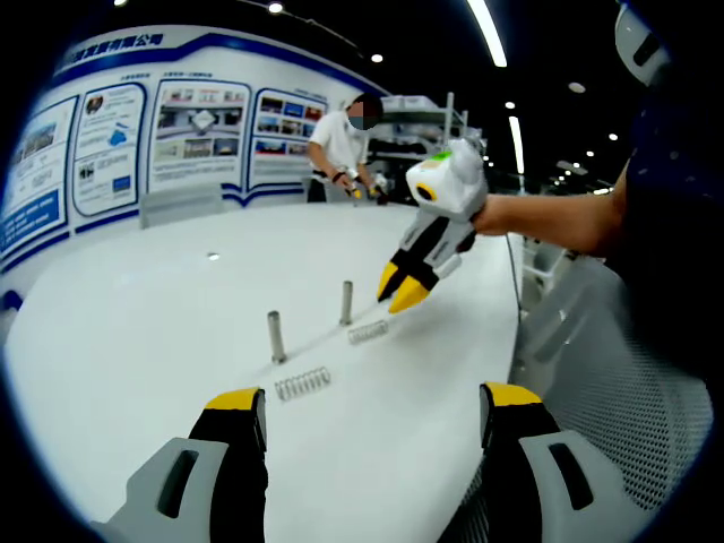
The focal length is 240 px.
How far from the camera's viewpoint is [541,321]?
304mm

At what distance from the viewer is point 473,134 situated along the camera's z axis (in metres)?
2.59

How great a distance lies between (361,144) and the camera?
4.740 feet

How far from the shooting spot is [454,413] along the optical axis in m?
0.19

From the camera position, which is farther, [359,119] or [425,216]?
[359,119]

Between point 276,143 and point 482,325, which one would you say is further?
point 276,143

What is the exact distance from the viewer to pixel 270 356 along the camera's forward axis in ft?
0.77

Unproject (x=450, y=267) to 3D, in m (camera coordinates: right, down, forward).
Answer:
(0.089, -0.011, 0.245)

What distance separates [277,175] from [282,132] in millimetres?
488

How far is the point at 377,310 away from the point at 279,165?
2491 millimetres

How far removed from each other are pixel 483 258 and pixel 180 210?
1218 millimetres

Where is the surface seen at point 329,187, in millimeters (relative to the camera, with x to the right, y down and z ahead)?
(-254, -611, 1526)

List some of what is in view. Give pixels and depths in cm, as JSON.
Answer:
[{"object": "person", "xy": [339, 146], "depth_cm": 134.4}]

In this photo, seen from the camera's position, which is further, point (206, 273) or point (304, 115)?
point (304, 115)

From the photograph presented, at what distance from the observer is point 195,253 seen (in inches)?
18.48

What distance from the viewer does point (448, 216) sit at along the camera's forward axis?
25.3 cm

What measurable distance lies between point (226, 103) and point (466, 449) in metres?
2.58

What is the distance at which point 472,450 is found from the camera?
0.488 feet
